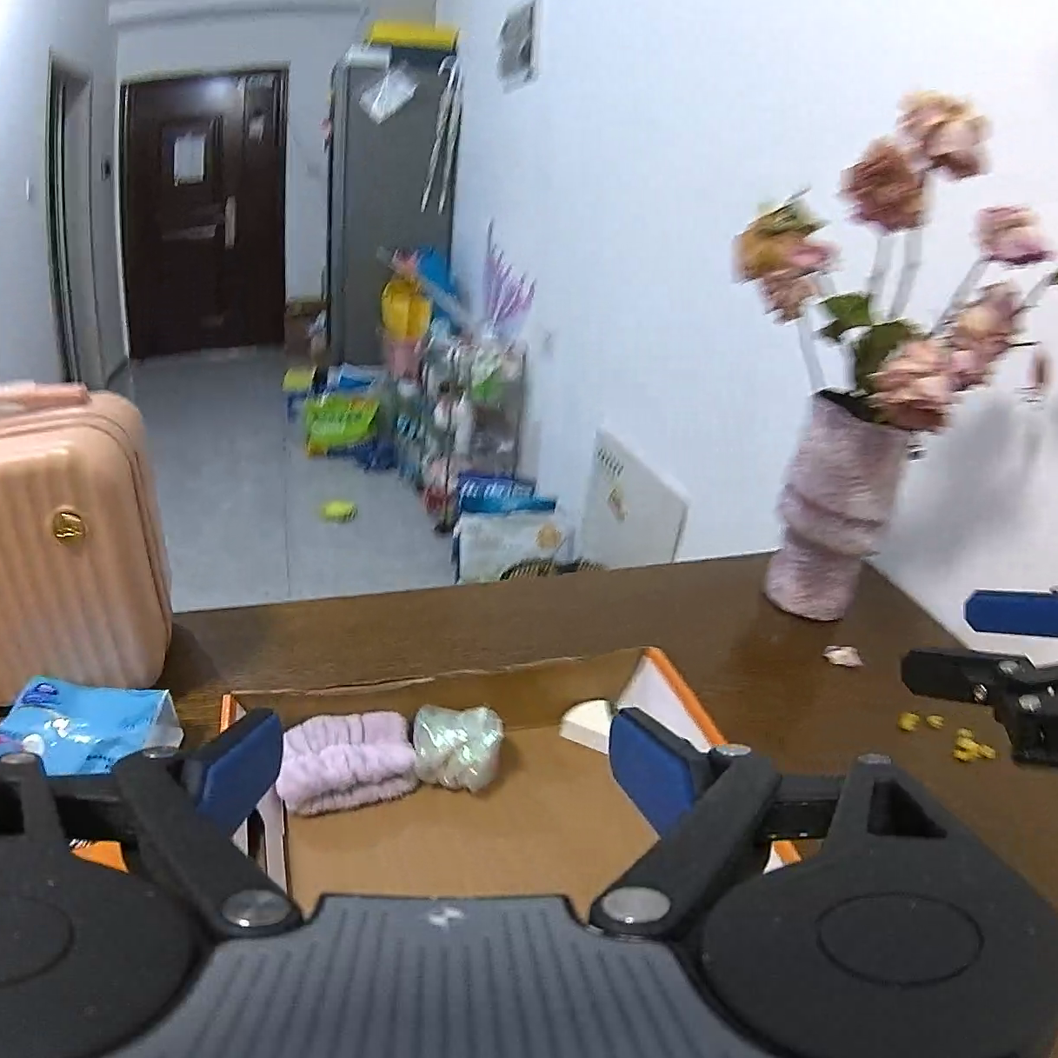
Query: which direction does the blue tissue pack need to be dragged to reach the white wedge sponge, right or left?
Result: right
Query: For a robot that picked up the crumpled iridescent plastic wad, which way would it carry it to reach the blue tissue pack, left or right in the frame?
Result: left
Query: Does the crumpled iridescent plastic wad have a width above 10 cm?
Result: no
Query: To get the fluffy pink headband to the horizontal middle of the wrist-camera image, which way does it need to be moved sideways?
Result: right
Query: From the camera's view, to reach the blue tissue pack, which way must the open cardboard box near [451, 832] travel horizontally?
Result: left
